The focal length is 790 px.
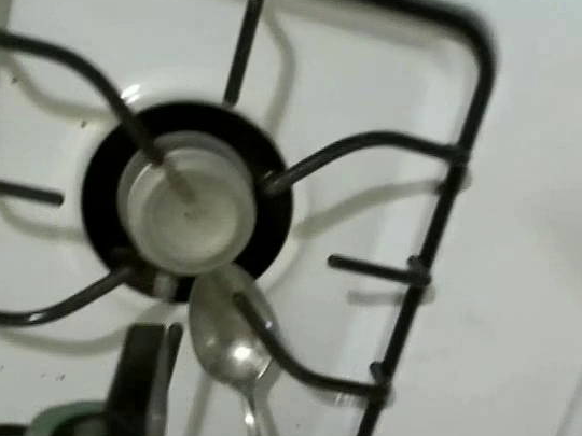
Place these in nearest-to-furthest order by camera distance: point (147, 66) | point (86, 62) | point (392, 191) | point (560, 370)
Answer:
point (86, 62) → point (147, 66) → point (392, 191) → point (560, 370)

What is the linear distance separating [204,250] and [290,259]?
0.147ft

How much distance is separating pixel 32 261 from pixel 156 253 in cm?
6.1

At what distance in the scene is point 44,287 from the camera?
37.5 centimetres

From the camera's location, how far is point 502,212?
1.254ft

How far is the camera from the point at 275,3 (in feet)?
1.16

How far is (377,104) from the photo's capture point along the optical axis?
0.38m

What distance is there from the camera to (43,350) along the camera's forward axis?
0.39m

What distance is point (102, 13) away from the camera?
0.34 m

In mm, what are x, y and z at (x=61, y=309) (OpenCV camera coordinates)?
(-97, 39, 327)

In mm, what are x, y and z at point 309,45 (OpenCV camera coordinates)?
(8, -77, 363)

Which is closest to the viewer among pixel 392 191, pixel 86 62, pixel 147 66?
pixel 86 62

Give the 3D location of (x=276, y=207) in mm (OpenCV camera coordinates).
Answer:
(-7, -5, 378)

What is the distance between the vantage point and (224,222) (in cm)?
36.5

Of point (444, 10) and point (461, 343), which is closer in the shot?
point (444, 10)

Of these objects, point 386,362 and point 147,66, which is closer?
point 147,66

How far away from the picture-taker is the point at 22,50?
0.30 meters

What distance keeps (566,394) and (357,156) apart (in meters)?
0.17

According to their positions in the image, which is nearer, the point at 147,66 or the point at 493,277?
the point at 147,66

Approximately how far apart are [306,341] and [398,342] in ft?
0.15

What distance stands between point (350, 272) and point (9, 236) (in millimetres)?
165

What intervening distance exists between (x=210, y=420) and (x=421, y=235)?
145mm

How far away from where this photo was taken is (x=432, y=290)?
38.8cm
